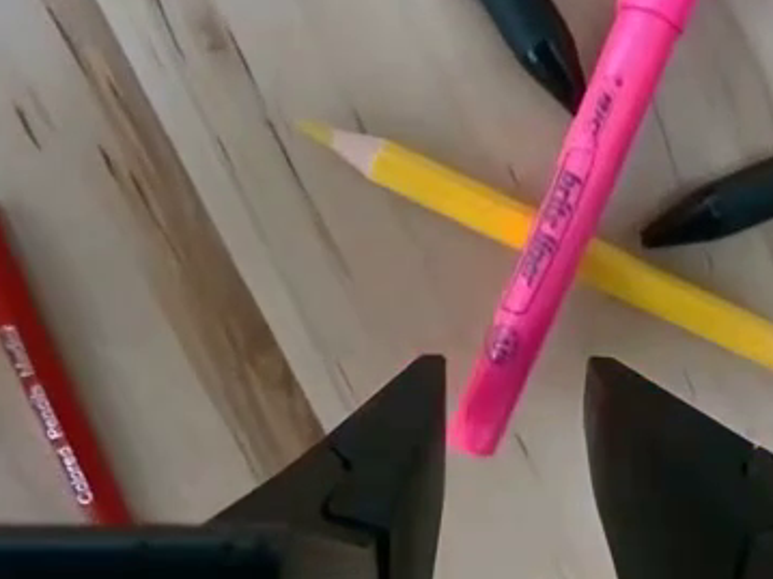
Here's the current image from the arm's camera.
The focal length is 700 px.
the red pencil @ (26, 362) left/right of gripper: left
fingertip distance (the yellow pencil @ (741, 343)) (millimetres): 43
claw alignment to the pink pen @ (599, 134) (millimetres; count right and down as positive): [11, -38]
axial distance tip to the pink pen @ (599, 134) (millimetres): 13
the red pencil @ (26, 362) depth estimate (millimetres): 124
